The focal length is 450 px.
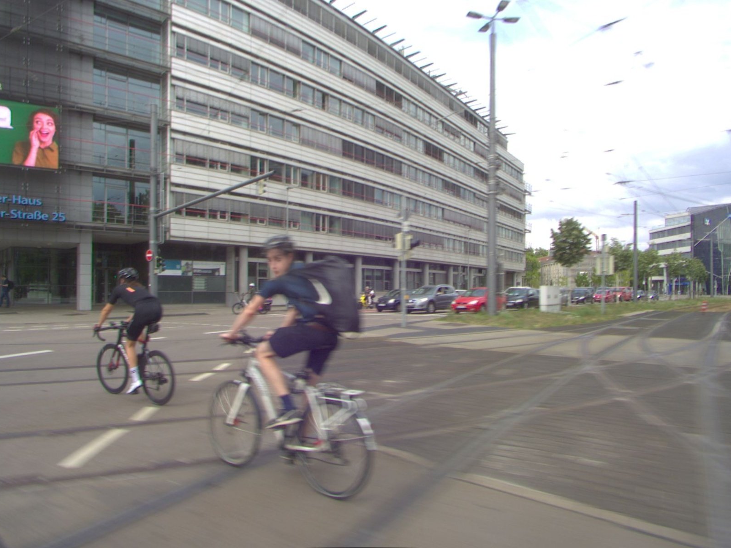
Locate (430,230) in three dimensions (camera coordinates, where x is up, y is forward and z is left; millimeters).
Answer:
(4674, 50146, -7198)

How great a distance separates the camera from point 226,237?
30.6m

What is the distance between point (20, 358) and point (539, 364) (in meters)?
10.8

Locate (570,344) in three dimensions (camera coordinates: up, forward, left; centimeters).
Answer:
(-193, 1284, -585)

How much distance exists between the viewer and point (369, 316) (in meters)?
3.08

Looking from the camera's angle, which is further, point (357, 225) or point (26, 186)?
point (357, 225)

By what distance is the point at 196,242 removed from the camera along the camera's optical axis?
30040 mm

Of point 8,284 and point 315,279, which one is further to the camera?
point 8,284

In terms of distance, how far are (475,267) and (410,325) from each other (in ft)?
149

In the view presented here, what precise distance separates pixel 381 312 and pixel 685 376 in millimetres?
7695

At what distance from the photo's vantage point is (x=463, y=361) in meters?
9.48

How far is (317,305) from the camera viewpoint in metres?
3.22

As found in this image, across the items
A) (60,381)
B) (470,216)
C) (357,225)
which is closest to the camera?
(60,381)

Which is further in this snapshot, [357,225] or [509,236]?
[509,236]

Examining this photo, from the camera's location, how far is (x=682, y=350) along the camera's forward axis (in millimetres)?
11840

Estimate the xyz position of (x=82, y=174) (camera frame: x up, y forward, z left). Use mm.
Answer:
(5632, 26437, 16721)

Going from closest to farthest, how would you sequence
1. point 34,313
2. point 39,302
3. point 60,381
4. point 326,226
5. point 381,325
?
point 381,325
point 60,381
point 34,313
point 39,302
point 326,226

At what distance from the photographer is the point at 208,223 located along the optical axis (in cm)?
2972

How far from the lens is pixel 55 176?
25.7m

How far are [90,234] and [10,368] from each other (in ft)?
69.1

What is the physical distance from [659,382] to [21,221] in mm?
29967

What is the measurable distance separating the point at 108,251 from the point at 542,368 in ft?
105

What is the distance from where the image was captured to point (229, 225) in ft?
101
